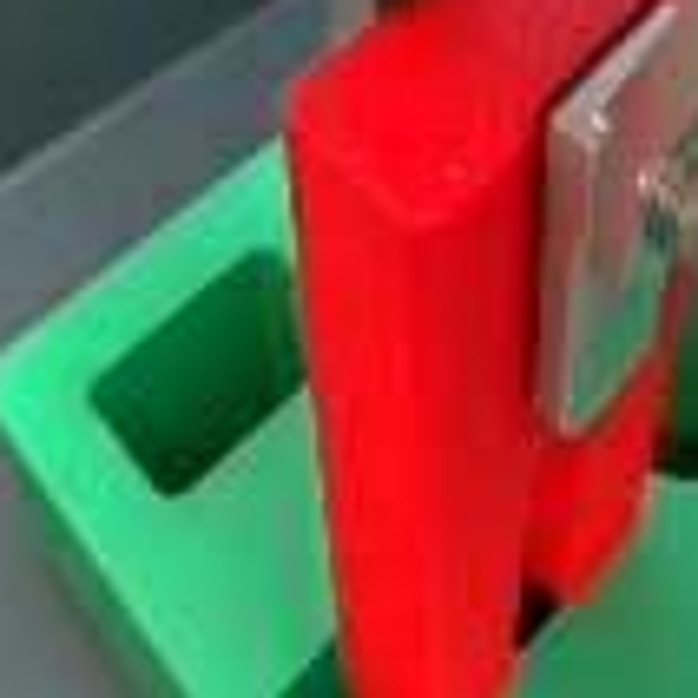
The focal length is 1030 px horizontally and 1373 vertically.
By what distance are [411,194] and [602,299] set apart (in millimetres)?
30

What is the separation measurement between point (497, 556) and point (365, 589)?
0.82 inches

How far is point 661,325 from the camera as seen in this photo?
0.529 ft

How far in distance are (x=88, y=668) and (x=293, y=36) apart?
0.198m

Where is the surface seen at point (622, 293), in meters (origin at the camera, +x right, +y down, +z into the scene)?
(0.035, -0.005, 0.131)

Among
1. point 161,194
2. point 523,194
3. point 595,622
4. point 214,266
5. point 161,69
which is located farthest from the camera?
point 161,69

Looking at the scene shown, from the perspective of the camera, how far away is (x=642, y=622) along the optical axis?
19.4 cm

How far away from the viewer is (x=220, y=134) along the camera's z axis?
358 millimetres

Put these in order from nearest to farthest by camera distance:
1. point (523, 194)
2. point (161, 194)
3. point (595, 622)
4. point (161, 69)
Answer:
point (523, 194) < point (595, 622) < point (161, 194) < point (161, 69)

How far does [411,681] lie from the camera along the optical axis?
16.3cm

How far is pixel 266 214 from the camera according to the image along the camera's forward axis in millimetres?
261

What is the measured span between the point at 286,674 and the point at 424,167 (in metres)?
0.101

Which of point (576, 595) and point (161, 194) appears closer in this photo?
point (576, 595)

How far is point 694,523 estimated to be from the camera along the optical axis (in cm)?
20.4

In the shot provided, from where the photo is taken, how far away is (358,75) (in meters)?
0.123

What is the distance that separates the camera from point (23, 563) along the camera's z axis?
0.272 meters

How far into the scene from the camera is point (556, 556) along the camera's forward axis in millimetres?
185

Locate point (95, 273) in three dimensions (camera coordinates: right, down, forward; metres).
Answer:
(-0.077, -0.017, 0.328)

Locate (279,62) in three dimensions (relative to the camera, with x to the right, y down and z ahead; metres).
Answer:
(-0.023, -0.075, 0.377)

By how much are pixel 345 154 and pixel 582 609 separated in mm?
106

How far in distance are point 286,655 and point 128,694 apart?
7.0 cm

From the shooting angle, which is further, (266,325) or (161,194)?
(161,194)
